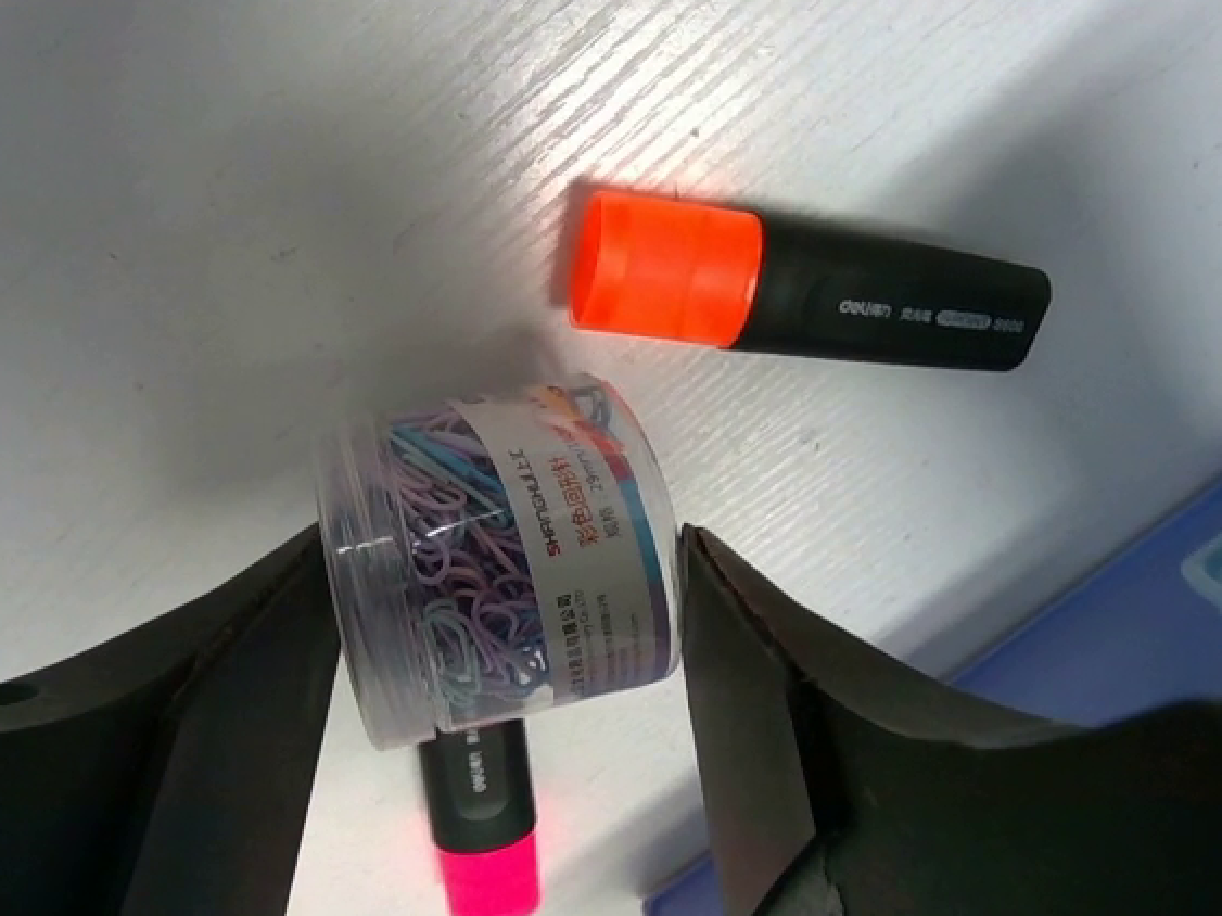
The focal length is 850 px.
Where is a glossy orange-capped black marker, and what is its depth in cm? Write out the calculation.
Position in the image: (667, 268)
Edges: (801, 354), (819, 223)
Apparent size = sqrt((819 - 801)^2 + (354 - 223)^2) = 132 px
Physical size ≈ 2.6 cm
Distance from the camera = focal length * physical size / apparent size = 850 * 2.6 / 132 = 16.7 cm
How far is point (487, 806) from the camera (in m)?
0.209
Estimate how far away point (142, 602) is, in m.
0.184
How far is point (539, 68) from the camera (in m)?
0.152
